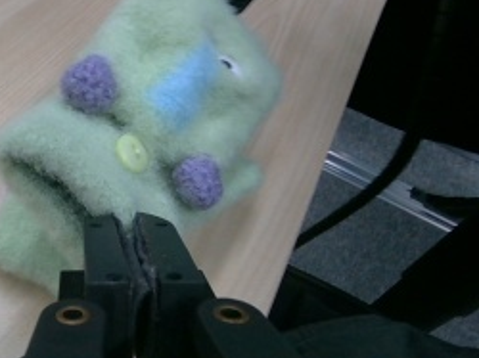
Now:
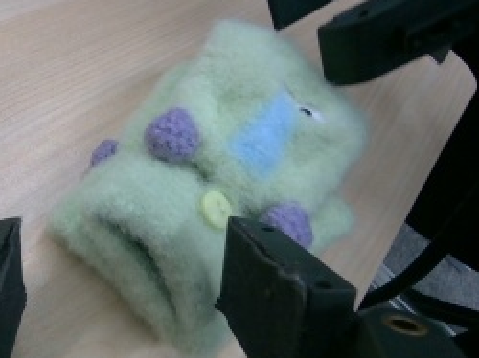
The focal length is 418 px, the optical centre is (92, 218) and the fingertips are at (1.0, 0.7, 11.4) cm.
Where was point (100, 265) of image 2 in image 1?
[33, 271]
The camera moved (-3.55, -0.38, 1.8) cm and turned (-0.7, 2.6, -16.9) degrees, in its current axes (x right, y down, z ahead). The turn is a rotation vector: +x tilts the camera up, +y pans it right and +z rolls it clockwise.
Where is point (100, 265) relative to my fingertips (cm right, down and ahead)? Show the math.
In image 1: (33, 271)
Lens distortion: small
Corrected for the turn = (33, 271) rotated by (0.7, -2.6, 16.9) degrees = (2, 244)
Disparity in x = 2 - 100 = -98 px
Pixels from centre = 2 - 92 = -90 px
Depth = (focal length · move right - pixels from centre · move ahead) / disparity = (418 · (-3.55) - (-90) · 1.8) / (-98) = (-1483.9 - (-162)) / (-98) = -1321.9 / (-98) = 13.5 cm
Right of the camera = (x - centre x) · depth / focal length = (100 - 92) · 13.5 / 418 = 0.3 cm
Down from the camera = (y - centre y) · depth / focal length = (265 - 218) · 13.5 / 418 = 1.5 cm
From the fingertips = (right, down, depth) - fingertips = (0.3, 1.5, 13.5) - (1.0, 0.7, 11.4) = (-0.7, 0.8, 2.1) cm
If I closed now, would that point be between the fingertips? no
